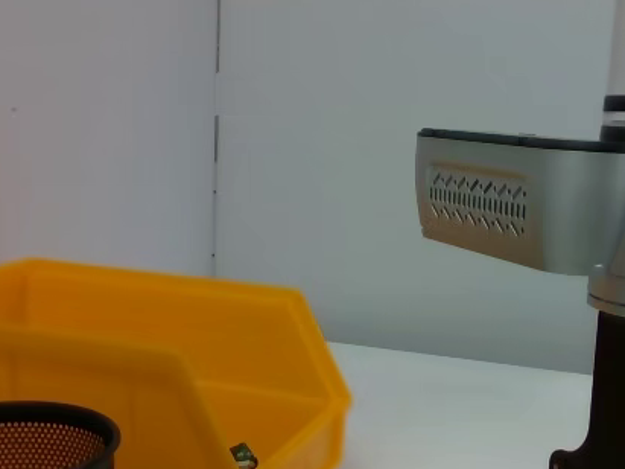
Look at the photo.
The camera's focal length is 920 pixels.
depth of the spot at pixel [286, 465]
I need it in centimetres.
It's roughly 44.3 centimetres from the lens.
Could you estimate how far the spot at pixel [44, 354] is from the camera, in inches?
It's 16.7 inches away.
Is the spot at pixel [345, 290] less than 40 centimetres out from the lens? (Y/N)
N.
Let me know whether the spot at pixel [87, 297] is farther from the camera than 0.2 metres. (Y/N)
Y.
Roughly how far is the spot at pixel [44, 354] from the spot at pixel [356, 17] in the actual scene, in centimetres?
Around 53.5 centimetres, point to point.
